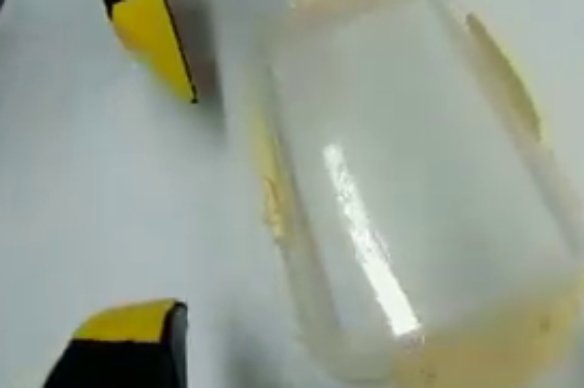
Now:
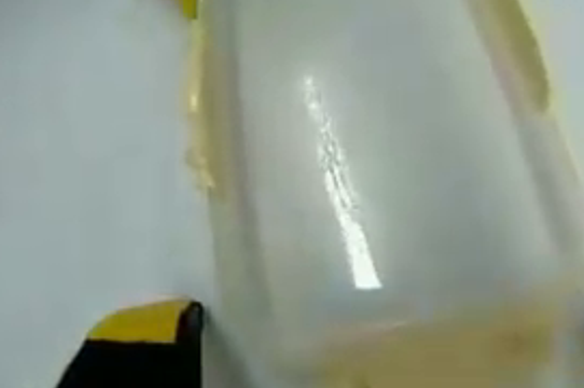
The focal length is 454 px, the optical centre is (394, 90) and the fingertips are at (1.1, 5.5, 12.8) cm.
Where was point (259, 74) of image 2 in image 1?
[302, 152]
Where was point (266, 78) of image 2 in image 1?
[307, 154]
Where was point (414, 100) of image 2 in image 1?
[429, 151]
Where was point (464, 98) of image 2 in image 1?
[471, 141]
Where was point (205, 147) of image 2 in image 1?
[276, 211]
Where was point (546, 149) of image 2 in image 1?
[545, 171]
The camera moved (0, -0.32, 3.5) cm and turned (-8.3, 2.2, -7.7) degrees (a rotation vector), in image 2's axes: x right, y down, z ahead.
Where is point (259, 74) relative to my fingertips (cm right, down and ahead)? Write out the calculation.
Same point in image 1: (302, 152)
Lens distortion: too large to triangulate
Depth ≈ 15.4 cm
Right of the camera = (x − centre x) × depth / focal length = (259 − 394) × 15.4 / 454 = -4.6 cm
Down from the camera = (y − centre y) × depth / focal length = (74 − 90) × 15.4 / 454 = -0.5 cm
Offset = (right, down, depth) − fingertips = (-4.6, -0.5, 15.4) − (1.1, 5.5, 12.8) = (-5.7, -6.0, 2.6) cm
Between the fingers? no
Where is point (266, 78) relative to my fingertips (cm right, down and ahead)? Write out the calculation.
Same point in image 1: (307, 154)
Lens distortion: too large to triangulate
Depth ≈ 15.3 cm
Right of the camera = (x − centre x) × depth / focal length = (266 − 394) × 15.3 / 454 = -4.3 cm
Down from the camera = (y − centre y) × depth / focal length = (78 − 90) × 15.3 / 454 = -0.4 cm
Offset = (right, down, depth) − fingertips = (-4.3, -0.4, 15.3) − (1.1, 5.5, 12.8) = (-5.4, -5.9, 2.5) cm
Between the fingers? no
